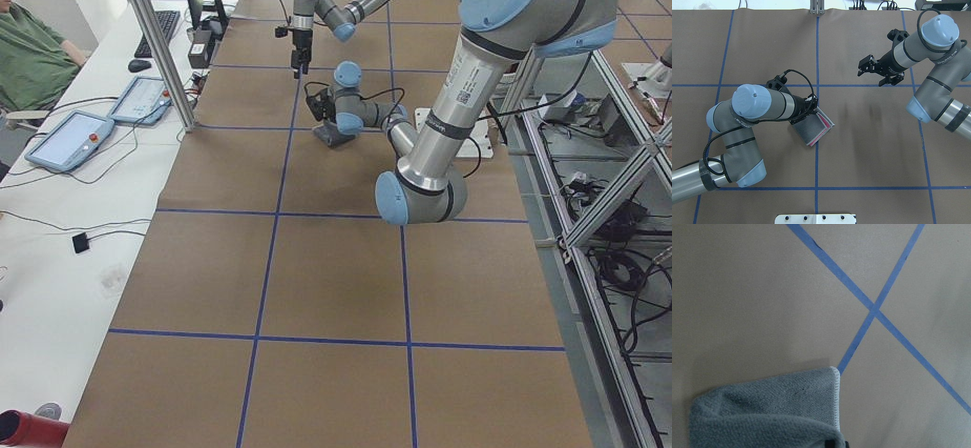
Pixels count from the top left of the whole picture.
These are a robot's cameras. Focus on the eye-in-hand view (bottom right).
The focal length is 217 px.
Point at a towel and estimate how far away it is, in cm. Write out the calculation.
Pixel: (765, 406)
Edges: (691, 407), (838, 407)
Apparent span = 838 - 691 = 147 px
Physical span ≈ 13.0 cm
Distance from the camera = focal length · physical span / apparent span = 217 · 13.0 / 147 = 19.2 cm
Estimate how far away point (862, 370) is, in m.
0.250
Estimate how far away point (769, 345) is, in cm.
19.3
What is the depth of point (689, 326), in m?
0.162
